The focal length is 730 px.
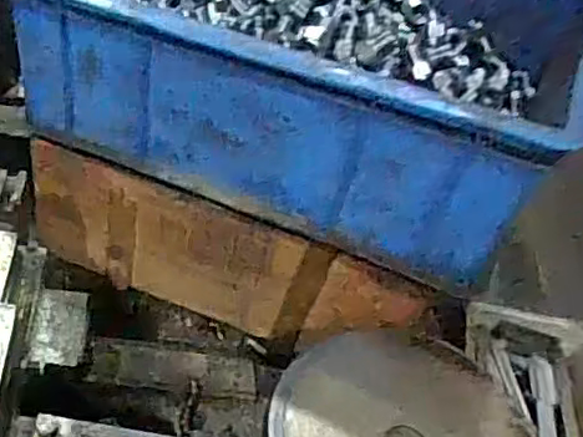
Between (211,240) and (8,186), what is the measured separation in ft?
0.570

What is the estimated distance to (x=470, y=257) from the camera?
1.746 ft

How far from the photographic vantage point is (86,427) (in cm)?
45.1

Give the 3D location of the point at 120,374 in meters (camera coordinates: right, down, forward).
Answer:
(-0.126, 0.115, 0.520)

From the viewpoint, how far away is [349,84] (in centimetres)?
48.0

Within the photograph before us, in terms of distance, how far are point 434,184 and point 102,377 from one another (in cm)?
26.6

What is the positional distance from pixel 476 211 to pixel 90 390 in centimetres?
29.3

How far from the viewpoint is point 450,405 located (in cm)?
53.4

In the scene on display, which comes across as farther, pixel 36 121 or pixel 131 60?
pixel 36 121

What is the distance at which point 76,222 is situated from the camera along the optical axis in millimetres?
658

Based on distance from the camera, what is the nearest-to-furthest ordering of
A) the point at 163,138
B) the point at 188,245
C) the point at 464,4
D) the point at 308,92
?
the point at 308,92
the point at 163,138
the point at 188,245
the point at 464,4

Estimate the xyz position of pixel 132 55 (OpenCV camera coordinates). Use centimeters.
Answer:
(-11.3, -11.4, 51.8)

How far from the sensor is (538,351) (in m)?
0.740

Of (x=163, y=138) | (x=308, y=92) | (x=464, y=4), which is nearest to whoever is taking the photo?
(x=308, y=92)

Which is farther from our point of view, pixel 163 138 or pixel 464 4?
pixel 464 4

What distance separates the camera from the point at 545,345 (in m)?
0.739

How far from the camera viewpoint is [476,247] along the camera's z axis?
0.526 meters

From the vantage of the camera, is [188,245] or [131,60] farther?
[188,245]

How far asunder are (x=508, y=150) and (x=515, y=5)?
0.277 metres

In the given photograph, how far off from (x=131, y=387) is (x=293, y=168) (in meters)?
0.199

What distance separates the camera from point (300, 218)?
56.2cm

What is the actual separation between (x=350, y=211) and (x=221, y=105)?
11.9cm

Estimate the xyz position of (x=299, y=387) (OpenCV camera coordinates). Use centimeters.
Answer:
(0.5, 12.0, 51.3)
